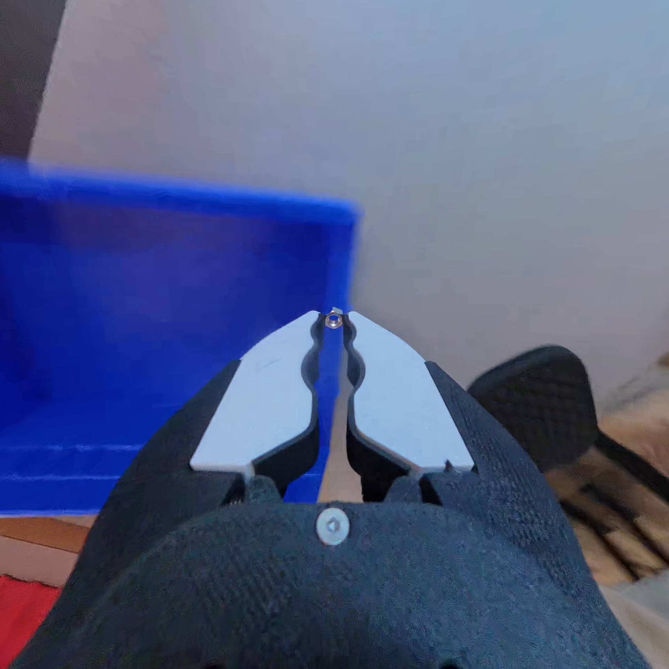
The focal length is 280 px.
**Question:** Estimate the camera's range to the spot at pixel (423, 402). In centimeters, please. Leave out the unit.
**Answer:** 8.0

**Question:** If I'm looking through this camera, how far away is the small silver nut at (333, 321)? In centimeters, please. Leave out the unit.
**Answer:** 13.9

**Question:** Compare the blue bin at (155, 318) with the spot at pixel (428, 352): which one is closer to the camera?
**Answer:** blue bin at (155, 318)

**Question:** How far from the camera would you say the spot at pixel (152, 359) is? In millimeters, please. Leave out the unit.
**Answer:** 260

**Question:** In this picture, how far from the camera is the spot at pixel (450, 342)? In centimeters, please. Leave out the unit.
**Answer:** 27.5

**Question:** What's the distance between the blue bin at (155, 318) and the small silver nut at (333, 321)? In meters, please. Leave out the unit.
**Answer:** 0.185

